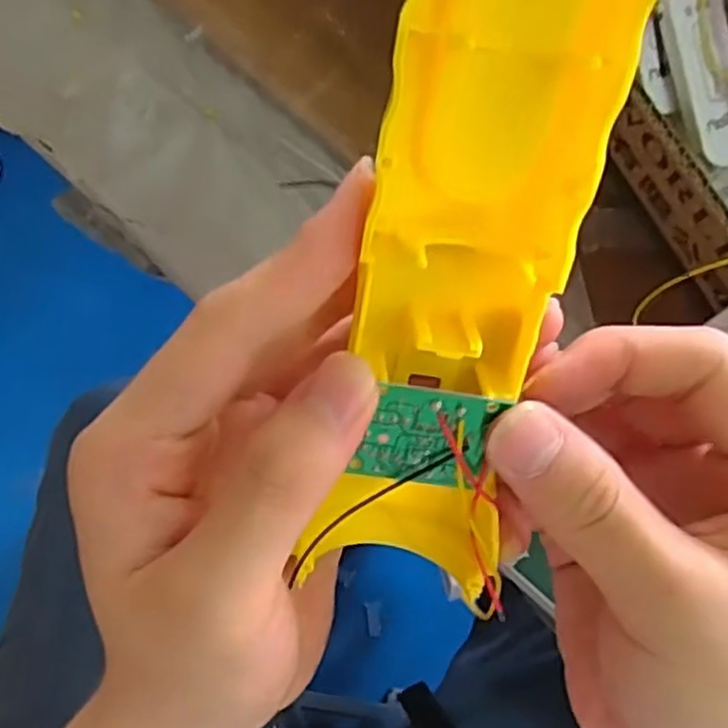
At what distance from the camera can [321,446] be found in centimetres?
15.4

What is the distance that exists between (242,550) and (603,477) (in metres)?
0.079

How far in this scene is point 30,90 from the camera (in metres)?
0.377

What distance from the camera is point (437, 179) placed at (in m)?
0.165

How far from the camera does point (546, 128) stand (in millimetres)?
158

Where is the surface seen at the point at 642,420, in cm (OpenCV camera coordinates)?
(7.2, 1.7, 19.9)

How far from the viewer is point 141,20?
1.297 feet

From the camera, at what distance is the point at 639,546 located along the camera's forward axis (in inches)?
6.33

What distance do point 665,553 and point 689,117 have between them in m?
0.174

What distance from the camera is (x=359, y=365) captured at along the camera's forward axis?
15.9 centimetres

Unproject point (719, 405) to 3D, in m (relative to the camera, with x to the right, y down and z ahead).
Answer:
(0.079, 0.011, 0.173)

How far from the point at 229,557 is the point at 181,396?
3.5cm

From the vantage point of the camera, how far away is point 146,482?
15.4 cm

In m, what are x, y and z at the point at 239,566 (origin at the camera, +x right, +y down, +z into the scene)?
(-0.025, 0.042, 0.147)

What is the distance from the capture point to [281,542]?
0.151 m
